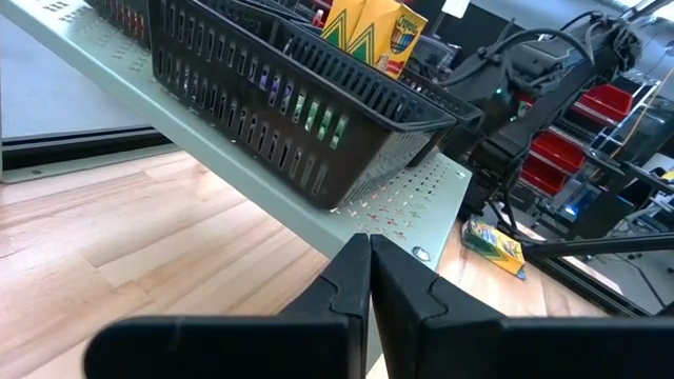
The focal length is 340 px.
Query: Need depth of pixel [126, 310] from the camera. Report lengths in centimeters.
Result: ~23.8 centimeters
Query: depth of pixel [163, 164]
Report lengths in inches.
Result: ~15.5 inches
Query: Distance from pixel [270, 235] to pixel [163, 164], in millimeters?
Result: ~152 millimeters
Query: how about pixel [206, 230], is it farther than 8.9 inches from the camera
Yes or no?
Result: yes
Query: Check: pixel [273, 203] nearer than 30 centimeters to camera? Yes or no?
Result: yes
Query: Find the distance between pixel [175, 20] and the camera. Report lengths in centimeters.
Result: ~16.7 centimeters
